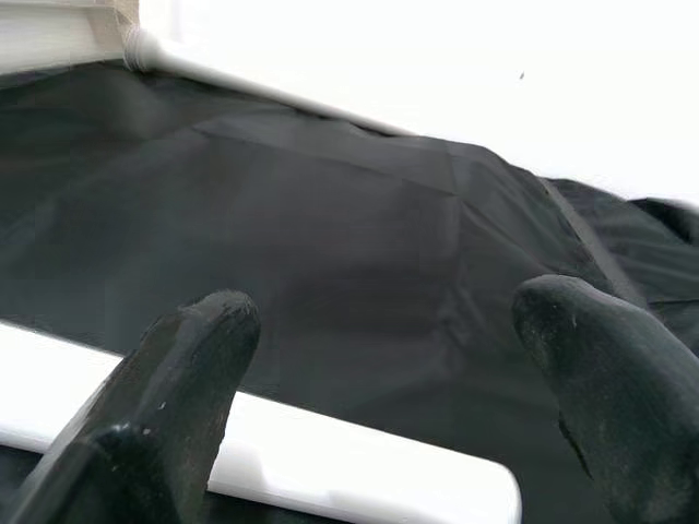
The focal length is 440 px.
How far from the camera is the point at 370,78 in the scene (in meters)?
0.614

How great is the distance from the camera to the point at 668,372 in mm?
64

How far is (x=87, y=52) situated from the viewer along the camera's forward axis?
489mm

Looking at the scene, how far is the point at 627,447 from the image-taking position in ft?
0.226

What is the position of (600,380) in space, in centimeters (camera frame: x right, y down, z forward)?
(4.2, 2.1, 7.4)

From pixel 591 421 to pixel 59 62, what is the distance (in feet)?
1.804

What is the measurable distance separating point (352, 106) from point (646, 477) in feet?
2.035

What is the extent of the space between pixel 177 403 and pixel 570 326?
67 mm

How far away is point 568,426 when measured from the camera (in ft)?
0.279

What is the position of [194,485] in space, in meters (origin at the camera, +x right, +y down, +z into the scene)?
(-0.025, 0.037, 0.071)

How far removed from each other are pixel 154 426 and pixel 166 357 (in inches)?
0.40

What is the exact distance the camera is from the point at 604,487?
0.229 feet

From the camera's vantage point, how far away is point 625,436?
7.0 cm

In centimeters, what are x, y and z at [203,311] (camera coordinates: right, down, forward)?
(-2.7, 1.0, 8.2)

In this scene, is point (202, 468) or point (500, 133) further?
point (500, 133)

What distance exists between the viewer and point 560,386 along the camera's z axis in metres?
0.086

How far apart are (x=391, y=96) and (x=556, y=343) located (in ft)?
1.933

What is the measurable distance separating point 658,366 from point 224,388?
0.238 ft

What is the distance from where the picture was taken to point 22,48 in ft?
1.319

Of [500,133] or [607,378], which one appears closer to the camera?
[607,378]
